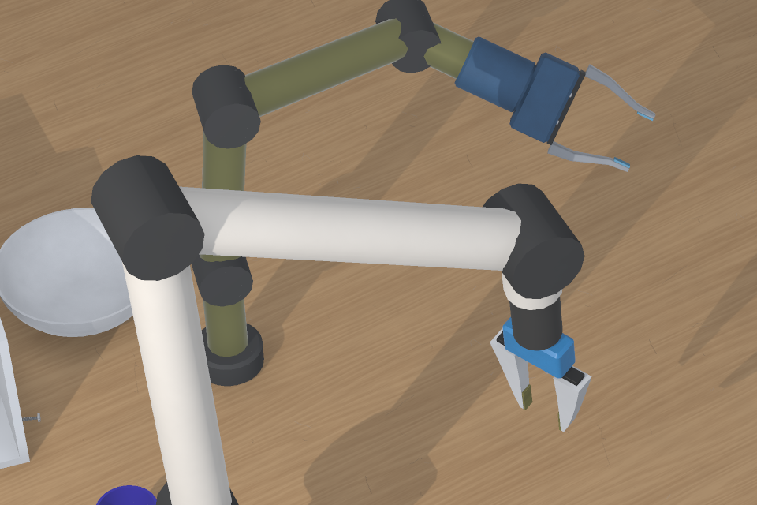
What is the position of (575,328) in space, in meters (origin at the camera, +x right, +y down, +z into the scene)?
(0.229, 0.089, 2.930)

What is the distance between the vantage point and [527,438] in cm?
280.9

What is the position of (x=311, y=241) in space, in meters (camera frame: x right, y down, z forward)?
(-0.060, -0.010, 2.233)

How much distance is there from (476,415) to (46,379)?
49.8 cm

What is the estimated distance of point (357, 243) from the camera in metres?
2.255

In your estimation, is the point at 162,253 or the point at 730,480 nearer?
the point at 162,253

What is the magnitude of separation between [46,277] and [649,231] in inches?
28.66

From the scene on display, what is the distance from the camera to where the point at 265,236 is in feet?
7.253

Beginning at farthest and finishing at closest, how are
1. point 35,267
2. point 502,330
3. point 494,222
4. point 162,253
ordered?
point 35,267 → point 502,330 → point 494,222 → point 162,253

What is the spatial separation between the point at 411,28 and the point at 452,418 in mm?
440

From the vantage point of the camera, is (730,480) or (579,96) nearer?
(730,480)

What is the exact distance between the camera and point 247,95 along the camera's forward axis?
262.2cm

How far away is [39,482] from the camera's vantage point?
278.1 centimetres

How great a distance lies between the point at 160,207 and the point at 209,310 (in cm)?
68.8

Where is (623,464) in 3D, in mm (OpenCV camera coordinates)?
(271, 234, 2778)

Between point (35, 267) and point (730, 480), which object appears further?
point (35, 267)

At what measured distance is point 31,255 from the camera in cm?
300.0

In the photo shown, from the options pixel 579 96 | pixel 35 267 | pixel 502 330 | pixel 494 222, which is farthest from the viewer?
pixel 579 96

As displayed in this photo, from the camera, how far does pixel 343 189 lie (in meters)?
3.114

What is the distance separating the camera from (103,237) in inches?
118.78

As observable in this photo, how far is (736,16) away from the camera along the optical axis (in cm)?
333.9

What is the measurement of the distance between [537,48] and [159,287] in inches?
47.40

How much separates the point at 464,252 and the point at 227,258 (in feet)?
1.681
